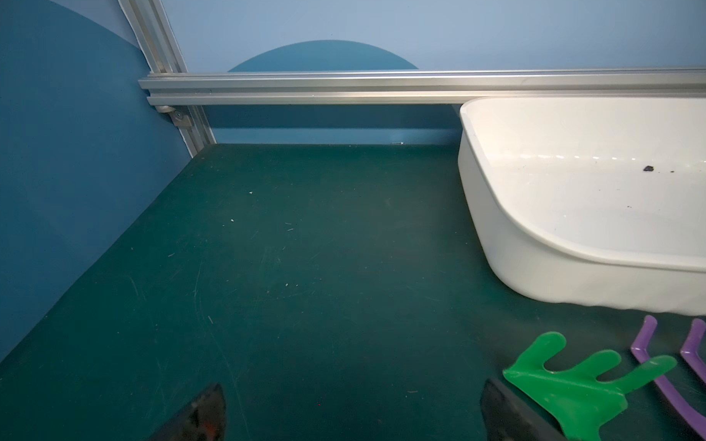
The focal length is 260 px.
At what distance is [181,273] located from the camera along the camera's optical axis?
0.226 metres

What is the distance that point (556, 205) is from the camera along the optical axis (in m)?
0.264

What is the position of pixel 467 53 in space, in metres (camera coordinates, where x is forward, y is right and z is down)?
(0.342, 0.150, -0.204)

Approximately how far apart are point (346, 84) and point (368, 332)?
27.9 cm

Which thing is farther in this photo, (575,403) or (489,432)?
(575,403)

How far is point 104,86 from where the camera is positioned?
0.982ft

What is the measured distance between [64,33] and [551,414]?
0.503 metres

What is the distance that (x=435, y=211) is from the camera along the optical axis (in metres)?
0.268

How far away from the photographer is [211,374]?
0.168 meters

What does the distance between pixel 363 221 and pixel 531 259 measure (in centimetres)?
14.4

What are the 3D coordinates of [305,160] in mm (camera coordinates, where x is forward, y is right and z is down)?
(344, -63, -74)

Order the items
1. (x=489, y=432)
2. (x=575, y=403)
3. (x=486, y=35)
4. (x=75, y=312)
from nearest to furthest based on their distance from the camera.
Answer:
(x=489, y=432)
(x=575, y=403)
(x=75, y=312)
(x=486, y=35)

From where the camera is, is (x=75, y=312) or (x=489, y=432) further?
(x=75, y=312)

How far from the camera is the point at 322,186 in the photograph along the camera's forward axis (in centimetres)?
30.4

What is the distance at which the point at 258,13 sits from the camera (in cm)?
33.5

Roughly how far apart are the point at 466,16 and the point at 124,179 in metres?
0.458

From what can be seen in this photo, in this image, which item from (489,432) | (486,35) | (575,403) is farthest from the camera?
(486,35)

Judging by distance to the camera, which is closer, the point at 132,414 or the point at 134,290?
the point at 132,414

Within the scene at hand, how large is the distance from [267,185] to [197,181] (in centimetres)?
9.1

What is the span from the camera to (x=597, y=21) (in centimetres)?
30.8

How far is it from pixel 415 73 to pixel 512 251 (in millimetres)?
250

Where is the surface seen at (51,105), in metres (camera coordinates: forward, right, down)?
(0.250, -0.287, -0.103)

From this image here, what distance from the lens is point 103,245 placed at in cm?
28.3
